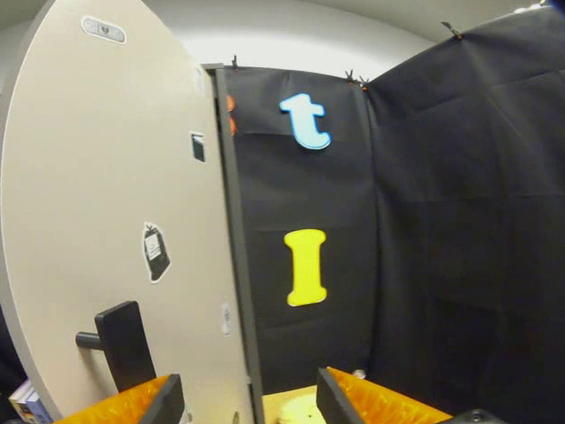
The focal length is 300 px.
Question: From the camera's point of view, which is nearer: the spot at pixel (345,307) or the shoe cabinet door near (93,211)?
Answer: The shoe cabinet door near (93,211)

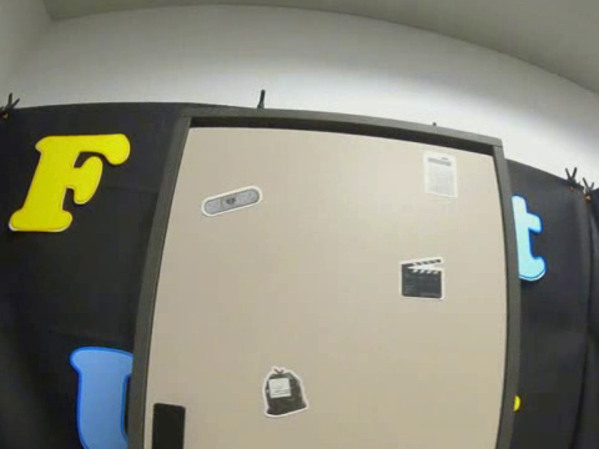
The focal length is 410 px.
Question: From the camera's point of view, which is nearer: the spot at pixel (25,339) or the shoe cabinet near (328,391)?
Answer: The shoe cabinet near (328,391)

